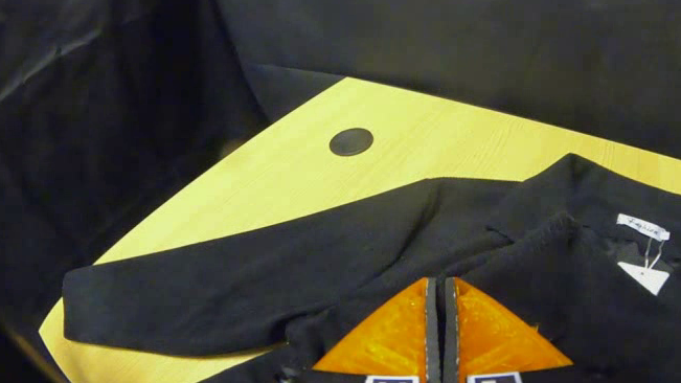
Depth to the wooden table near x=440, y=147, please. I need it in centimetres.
33.5 centimetres.
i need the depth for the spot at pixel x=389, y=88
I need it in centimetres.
45.5 centimetres.
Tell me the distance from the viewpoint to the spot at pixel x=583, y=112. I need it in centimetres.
33.3 centimetres.
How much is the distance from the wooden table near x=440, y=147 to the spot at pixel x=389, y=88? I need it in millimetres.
167 millimetres.
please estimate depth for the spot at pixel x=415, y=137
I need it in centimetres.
35.6 centimetres.
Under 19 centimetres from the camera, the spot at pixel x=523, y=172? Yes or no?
No.
